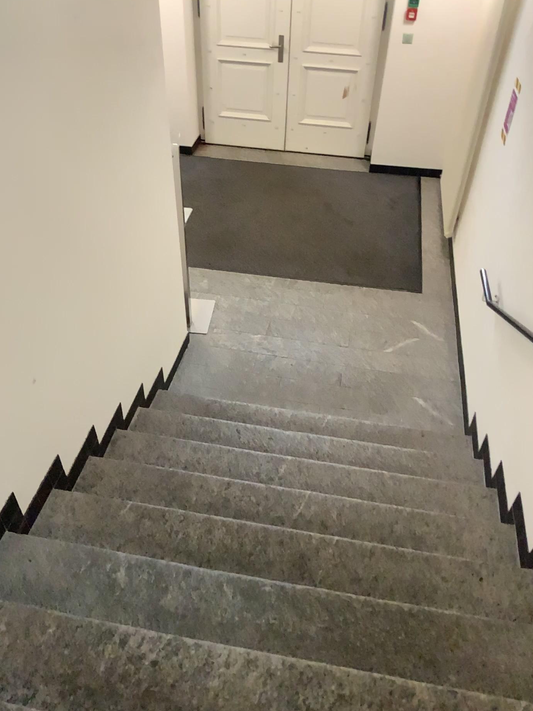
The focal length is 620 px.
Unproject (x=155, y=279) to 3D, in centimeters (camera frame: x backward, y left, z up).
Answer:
(-350, 63, 43)

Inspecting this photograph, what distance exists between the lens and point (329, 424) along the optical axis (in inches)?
143

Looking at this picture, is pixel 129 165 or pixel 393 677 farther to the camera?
pixel 129 165

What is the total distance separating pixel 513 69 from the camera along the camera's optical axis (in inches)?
147

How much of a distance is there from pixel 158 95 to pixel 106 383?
1440 millimetres

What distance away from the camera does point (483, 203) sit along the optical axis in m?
3.83

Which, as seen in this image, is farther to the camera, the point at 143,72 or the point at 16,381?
the point at 143,72

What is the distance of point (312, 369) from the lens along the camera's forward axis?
423 centimetres

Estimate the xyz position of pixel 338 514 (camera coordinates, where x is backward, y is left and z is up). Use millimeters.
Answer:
(-2636, -307, -677)

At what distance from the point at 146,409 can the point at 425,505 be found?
5.33ft

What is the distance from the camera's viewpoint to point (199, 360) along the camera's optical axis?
13.9ft

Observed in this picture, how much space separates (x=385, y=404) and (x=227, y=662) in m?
2.43

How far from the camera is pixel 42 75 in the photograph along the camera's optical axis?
2.01 m

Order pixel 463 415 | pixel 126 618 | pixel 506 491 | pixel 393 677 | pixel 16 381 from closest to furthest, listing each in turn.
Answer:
pixel 393 677 < pixel 126 618 < pixel 16 381 < pixel 506 491 < pixel 463 415

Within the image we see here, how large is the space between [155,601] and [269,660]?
1.52 feet

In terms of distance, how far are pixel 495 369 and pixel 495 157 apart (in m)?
1.40

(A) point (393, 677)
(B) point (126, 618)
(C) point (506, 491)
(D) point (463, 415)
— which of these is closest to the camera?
(A) point (393, 677)

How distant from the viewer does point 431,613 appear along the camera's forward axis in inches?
79.9

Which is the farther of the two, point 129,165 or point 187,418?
point 187,418

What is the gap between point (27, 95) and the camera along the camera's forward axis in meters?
1.94

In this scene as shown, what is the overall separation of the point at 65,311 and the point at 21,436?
52 centimetres

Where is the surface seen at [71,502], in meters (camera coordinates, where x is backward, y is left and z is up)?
(-2.49, 0.79, -0.59)

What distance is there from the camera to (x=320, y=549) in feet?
7.73
